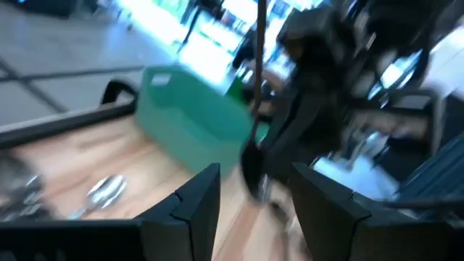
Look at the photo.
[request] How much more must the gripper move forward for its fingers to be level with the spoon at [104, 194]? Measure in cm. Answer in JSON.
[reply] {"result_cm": 18.3}
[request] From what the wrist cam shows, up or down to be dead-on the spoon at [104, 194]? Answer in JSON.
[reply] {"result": "down"}
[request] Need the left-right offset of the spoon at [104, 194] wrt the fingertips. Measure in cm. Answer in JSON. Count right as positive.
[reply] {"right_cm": -19.5}
